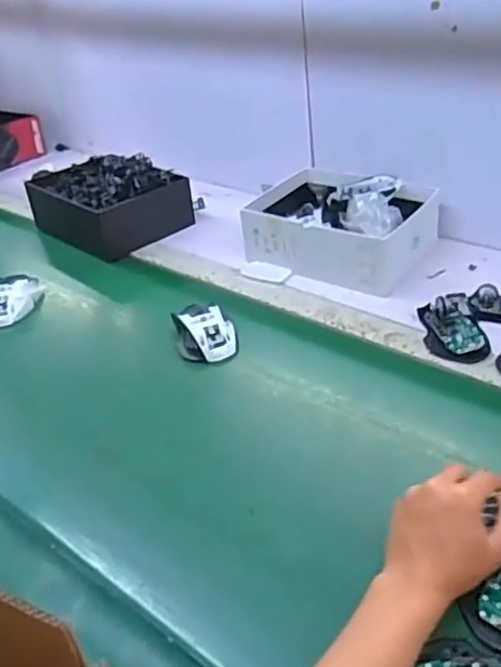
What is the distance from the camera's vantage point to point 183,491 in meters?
0.639

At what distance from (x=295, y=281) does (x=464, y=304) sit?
237 millimetres

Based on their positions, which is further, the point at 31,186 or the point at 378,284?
the point at 31,186

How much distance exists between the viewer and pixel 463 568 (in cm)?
45.5

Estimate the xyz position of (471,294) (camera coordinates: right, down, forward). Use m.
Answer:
(0.289, -0.051, 0.799)

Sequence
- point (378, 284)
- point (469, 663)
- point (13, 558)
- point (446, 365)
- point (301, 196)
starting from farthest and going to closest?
point (301, 196) → point (378, 284) → point (446, 365) → point (13, 558) → point (469, 663)

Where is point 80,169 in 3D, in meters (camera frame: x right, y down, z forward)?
(-0.301, -0.296, 1.133)

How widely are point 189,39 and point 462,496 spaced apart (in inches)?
49.44

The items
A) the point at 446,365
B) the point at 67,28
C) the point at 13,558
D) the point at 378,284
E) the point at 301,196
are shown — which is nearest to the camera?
the point at 13,558

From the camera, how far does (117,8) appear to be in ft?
4.500

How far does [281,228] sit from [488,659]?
0.603m

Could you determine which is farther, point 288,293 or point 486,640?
point 288,293

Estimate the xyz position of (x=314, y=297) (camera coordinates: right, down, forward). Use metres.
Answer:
(0.089, -0.050, 0.852)

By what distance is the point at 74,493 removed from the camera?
2.068 ft

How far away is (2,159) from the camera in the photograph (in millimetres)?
1460

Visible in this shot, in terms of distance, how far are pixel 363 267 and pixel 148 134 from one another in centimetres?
91.1

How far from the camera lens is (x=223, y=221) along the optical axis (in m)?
1.098

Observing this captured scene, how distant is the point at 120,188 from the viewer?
1.020 meters

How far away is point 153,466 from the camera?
0.660 m

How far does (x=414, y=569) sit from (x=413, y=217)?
1.763 ft

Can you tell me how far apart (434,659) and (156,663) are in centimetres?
19.8

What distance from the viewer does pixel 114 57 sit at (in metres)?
1.447

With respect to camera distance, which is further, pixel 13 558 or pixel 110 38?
pixel 110 38
